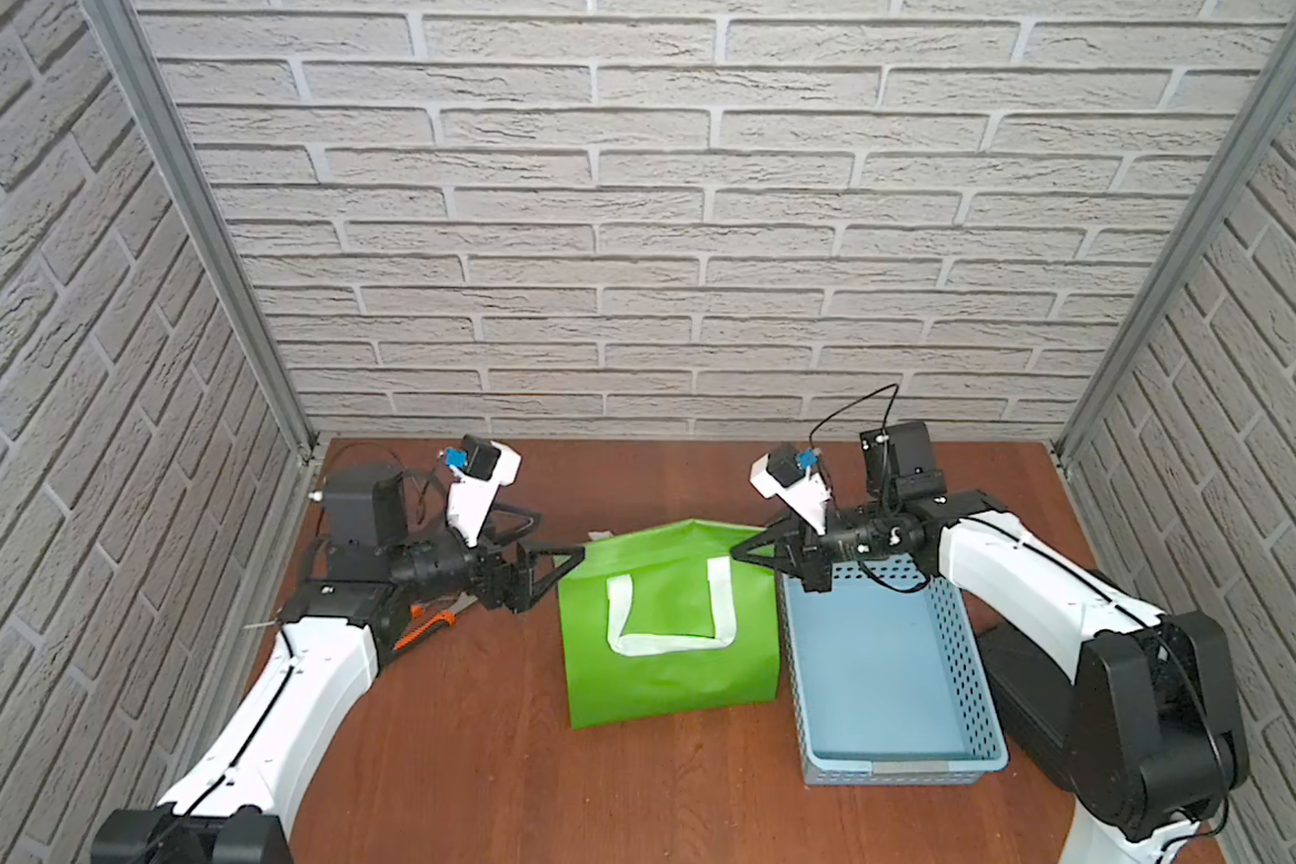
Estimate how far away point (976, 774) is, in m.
0.87
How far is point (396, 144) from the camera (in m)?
0.92
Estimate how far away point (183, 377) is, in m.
0.96
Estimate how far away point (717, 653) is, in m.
0.87
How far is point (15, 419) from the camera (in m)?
0.69
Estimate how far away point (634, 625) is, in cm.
84.4
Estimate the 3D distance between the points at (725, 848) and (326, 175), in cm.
89.0
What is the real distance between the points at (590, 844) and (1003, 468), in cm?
81.5
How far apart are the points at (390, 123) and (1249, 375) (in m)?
1.00
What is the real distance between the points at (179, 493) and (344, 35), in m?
0.54
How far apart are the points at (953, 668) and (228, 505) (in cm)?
94.4
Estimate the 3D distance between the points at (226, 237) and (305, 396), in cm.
27.4
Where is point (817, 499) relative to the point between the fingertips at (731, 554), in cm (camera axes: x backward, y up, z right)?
7.0, 5.6, 7.7
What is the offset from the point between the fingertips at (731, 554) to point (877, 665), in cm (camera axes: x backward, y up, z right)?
-12.2, -14.0, 19.0
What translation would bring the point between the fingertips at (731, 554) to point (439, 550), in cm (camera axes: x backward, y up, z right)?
15.2, 0.9, -27.3
